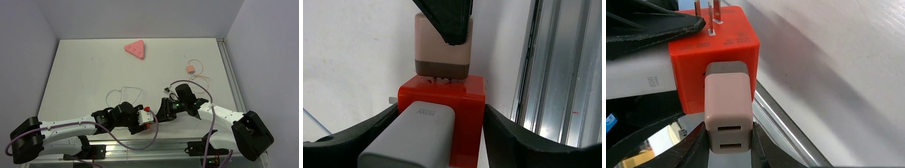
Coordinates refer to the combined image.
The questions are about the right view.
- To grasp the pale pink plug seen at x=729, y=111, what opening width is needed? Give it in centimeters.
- 2.5 cm
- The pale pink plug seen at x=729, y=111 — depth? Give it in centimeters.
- 11.9 cm
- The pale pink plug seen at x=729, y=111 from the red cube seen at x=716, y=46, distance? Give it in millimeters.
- 49 mm
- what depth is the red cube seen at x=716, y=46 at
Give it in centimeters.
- 14.6 cm
